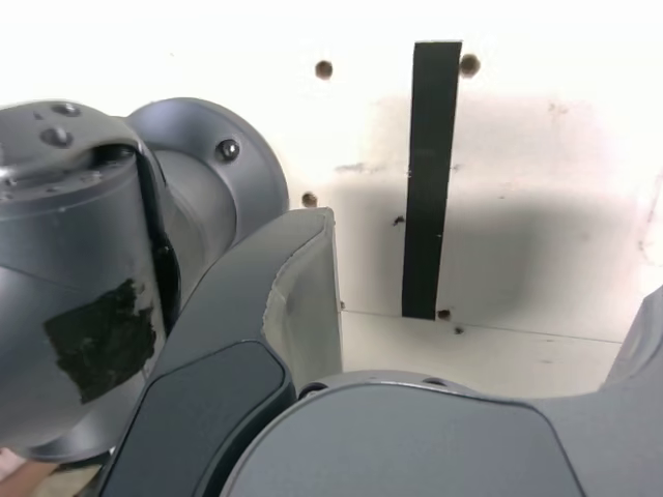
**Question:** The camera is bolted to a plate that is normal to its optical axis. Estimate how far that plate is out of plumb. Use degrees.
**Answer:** 58

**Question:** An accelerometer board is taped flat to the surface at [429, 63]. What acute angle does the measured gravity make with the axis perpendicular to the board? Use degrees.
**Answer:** 0

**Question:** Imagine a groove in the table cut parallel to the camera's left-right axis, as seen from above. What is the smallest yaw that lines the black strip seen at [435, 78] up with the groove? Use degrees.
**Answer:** 88

